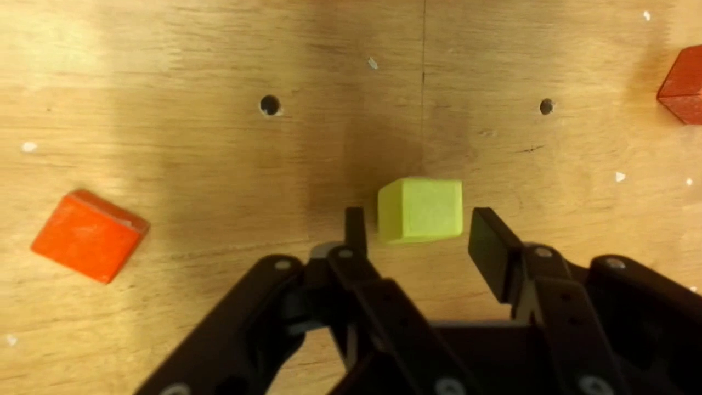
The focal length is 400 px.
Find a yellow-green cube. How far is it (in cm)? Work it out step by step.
Pixel: (422, 210)
Endpoints: (377, 210), (463, 210)
Size in pixels = 463 - 377 = 86 px
Real size: about 4.3 cm
Depth = focal length * real size / size in pixels = 400 * 4.3 / 86 = 20.0 cm
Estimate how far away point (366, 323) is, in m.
0.09
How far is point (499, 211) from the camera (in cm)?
24.1
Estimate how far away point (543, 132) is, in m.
0.24
